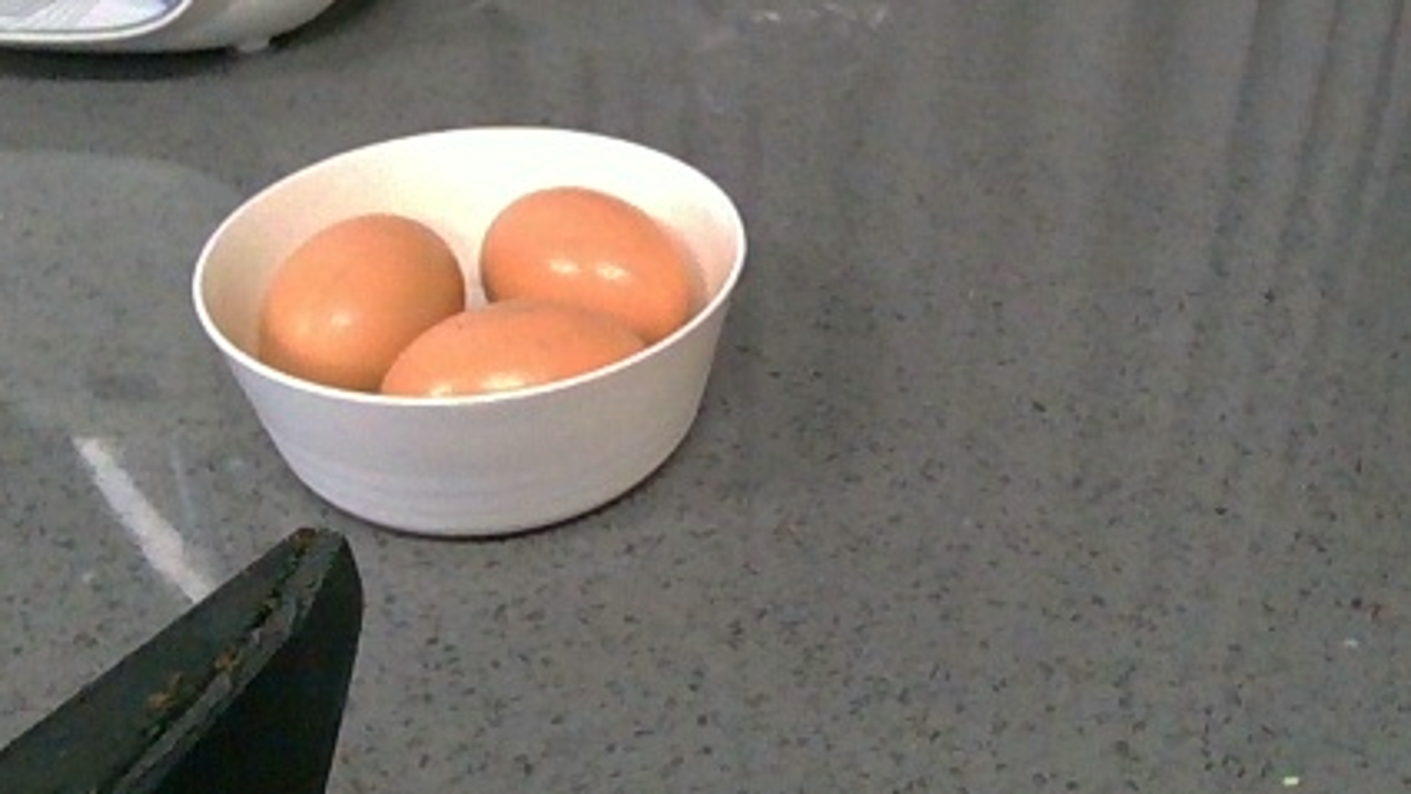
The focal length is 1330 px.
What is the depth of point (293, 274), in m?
0.295
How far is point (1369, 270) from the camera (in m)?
0.384
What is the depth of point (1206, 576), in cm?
27.4
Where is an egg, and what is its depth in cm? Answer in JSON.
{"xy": [559, 244], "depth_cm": 30.7}
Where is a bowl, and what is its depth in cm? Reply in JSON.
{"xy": [502, 460], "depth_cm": 25.7}
